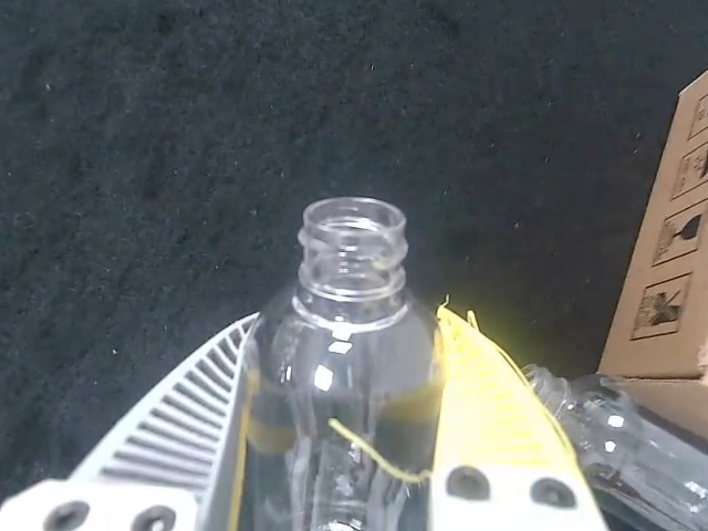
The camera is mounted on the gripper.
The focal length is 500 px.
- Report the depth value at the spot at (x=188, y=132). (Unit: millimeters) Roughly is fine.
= 207
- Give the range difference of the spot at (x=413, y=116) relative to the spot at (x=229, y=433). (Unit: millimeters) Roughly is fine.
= 129
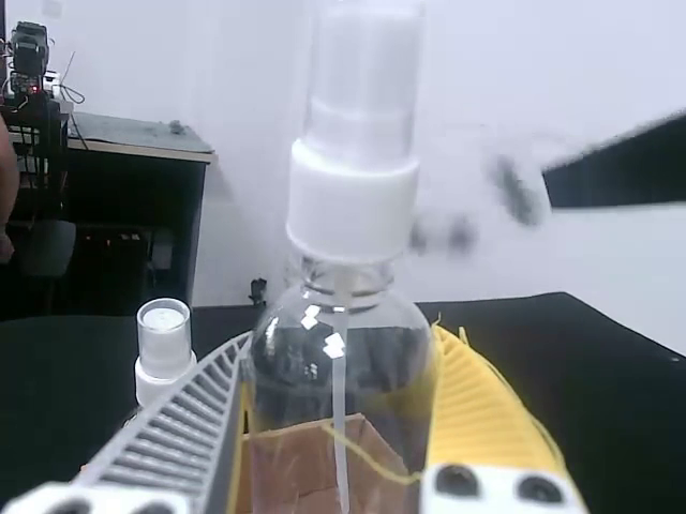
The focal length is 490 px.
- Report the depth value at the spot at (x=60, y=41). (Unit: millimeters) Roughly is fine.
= 1455
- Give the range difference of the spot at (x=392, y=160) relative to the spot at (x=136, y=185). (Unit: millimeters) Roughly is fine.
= -1392
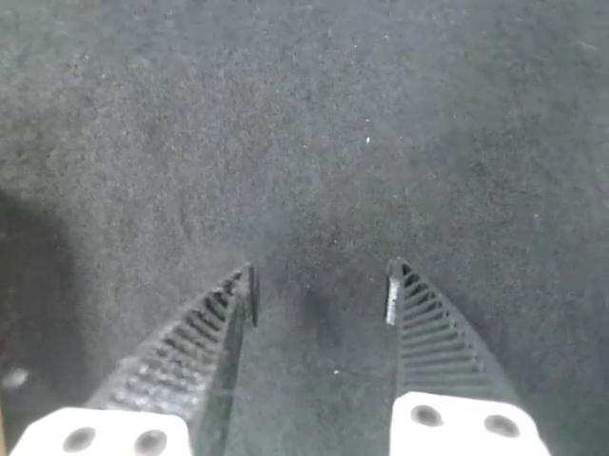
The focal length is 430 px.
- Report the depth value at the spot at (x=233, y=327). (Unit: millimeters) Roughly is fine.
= 105
